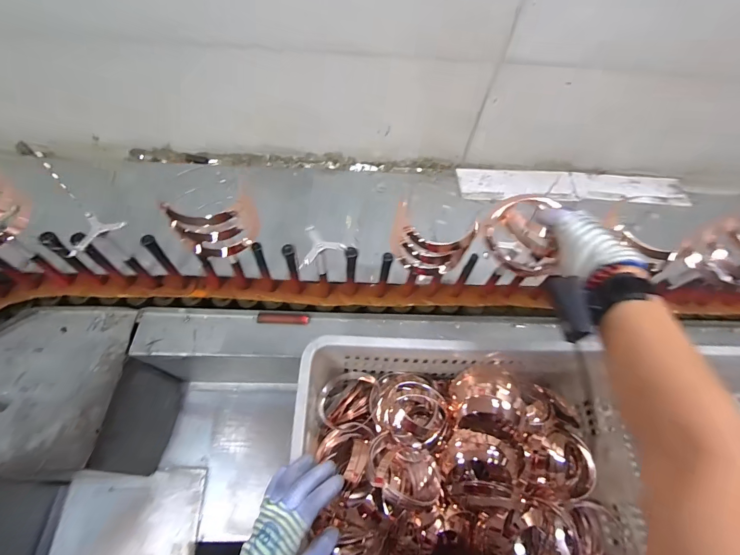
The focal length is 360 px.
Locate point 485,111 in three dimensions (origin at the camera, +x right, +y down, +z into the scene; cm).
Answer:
(25.1, -36.0, 78.6)

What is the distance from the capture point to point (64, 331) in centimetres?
64.2

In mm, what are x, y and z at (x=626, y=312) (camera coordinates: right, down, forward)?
(254, 35, 358)

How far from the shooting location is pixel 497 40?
663mm

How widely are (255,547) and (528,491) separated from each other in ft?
1.489

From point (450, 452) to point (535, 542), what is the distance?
233 millimetres

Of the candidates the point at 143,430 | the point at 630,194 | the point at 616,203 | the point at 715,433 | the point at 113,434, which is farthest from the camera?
the point at 630,194

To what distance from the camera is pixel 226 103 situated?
0.839m

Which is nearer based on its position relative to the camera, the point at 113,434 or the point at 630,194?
the point at 113,434

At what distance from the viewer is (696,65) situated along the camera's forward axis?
751mm

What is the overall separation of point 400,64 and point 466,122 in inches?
7.72

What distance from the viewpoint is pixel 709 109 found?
0.820 m

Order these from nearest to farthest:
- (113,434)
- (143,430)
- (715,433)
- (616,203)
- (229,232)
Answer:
(715,433)
(229,232)
(113,434)
(143,430)
(616,203)

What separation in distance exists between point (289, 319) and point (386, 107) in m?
0.499

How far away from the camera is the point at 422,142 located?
2.803 ft

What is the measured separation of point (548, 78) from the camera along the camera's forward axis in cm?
74.5

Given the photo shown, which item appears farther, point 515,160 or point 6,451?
point 515,160

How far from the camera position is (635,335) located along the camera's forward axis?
340 mm

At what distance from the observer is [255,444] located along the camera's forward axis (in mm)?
747

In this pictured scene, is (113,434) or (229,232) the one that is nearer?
(229,232)

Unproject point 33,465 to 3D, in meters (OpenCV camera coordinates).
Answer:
(-0.491, 0.275, 0.529)

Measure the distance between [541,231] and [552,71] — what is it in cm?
45.1

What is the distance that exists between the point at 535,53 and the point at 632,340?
602mm
